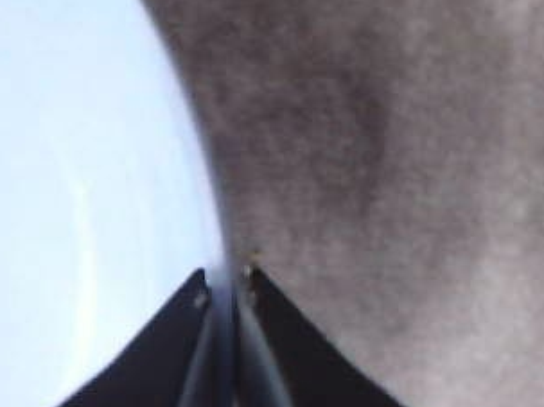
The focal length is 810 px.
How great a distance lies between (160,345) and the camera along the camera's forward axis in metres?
0.102

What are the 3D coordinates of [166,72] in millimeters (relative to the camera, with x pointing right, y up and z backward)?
(-15, 19, -115)

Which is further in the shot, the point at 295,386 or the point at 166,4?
the point at 166,4

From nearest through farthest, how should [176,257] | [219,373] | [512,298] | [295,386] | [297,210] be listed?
[295,386] → [219,373] → [176,257] → [512,298] → [297,210]

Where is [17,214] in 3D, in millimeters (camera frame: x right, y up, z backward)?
(-54, -2, -171)

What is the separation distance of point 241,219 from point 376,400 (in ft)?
0.390

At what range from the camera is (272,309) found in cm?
11.4

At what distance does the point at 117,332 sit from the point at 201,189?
0.058m

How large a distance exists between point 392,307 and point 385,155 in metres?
0.035

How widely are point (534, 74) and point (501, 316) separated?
5.1cm

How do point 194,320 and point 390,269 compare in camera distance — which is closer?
point 194,320

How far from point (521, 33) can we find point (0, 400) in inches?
5.40

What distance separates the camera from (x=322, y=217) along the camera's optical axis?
0.645ft

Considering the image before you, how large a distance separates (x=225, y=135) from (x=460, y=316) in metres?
0.073

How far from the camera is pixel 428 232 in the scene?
184 millimetres

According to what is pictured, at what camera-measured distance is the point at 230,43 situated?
8.13 inches

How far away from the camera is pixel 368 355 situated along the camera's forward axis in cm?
19.3

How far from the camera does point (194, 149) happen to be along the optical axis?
4.54 inches

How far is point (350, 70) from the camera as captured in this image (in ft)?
0.625

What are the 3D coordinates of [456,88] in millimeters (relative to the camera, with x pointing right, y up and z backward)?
(40, 25, -178)

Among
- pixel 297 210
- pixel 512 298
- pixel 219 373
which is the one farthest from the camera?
pixel 297 210

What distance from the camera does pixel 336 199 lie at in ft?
0.638

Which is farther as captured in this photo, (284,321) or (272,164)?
(272,164)
